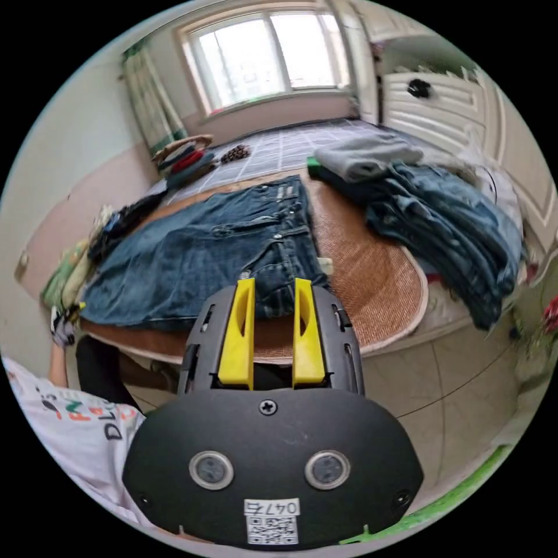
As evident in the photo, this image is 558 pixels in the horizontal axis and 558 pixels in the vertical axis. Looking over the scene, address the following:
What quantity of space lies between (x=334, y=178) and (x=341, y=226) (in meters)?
0.273

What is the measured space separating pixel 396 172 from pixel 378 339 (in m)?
0.588

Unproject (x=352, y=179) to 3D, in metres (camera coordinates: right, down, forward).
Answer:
(0.263, -0.393, 0.502)

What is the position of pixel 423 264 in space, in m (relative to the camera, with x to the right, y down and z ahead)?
(0.405, -0.059, 0.362)

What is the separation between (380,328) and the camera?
1.032ft

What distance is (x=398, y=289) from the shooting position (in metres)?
0.349

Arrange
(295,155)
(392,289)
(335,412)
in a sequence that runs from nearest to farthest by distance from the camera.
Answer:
(335,412) < (392,289) < (295,155)

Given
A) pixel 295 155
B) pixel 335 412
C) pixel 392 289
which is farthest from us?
pixel 295 155

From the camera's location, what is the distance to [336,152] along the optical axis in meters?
0.528

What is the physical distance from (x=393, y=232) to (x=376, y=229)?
0.182 feet

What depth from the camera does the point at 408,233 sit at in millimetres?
404

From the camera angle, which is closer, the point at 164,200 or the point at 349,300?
the point at 349,300

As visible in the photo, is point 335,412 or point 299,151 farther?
point 299,151

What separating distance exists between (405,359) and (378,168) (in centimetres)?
110.9

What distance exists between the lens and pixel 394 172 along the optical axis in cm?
43.3

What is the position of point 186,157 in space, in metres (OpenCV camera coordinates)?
(-0.854, -1.146, 1.054)

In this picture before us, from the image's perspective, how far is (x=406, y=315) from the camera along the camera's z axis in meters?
0.303

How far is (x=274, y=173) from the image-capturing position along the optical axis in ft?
2.964

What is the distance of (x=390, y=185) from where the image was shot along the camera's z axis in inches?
17.52

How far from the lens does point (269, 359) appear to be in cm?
33.1

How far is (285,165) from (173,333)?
1170mm

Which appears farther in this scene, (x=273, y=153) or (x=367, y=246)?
(x=273, y=153)

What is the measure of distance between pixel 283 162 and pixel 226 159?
0.781 meters
